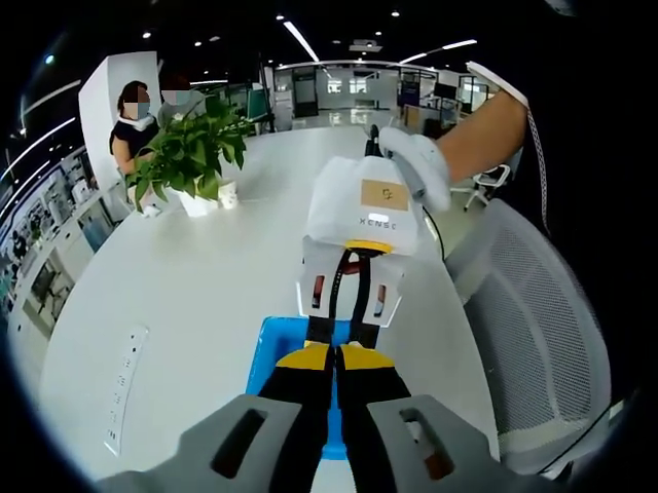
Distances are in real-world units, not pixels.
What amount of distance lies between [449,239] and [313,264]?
1.63 meters

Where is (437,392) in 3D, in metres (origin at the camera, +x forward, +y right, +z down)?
(0.208, 0.136, 0.189)

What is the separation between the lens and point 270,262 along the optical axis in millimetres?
406

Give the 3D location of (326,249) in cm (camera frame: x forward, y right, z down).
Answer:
(16.6, -0.5, 0.2)

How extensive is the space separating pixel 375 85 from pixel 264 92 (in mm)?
4557

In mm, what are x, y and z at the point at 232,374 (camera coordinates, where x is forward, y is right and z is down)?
(240, -138, 178)

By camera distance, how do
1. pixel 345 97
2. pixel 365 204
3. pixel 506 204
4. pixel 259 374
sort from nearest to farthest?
pixel 365 204, pixel 259 374, pixel 506 204, pixel 345 97

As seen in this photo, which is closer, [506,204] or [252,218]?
[506,204]

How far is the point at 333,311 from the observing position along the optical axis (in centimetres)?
16.7

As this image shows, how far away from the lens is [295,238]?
0.46 metres

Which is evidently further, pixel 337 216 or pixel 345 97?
pixel 345 97

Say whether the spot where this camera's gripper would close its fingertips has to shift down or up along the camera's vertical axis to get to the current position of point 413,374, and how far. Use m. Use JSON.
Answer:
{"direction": "down", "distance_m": 0.109}

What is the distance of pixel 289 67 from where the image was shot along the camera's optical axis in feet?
13.56

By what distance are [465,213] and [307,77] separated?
16.919 feet

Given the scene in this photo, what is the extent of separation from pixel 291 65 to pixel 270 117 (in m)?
4.57

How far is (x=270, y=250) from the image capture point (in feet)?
1.42

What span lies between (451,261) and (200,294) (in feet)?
1.59

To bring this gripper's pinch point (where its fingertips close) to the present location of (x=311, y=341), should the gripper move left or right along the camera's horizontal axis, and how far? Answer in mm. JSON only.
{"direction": "left", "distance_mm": 21}

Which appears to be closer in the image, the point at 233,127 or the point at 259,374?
the point at 259,374

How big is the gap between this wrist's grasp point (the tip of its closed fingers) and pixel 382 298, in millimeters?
66

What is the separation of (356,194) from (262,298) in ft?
0.95

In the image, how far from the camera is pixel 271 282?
36.8 cm

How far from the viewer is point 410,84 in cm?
413.4

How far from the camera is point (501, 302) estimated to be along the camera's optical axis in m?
0.27

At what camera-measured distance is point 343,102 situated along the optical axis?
15.512 feet

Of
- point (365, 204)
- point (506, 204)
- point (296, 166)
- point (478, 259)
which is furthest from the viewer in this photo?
point (296, 166)

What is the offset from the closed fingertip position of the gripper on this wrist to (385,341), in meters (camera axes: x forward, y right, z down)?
(0.161, 0.070, 0.074)
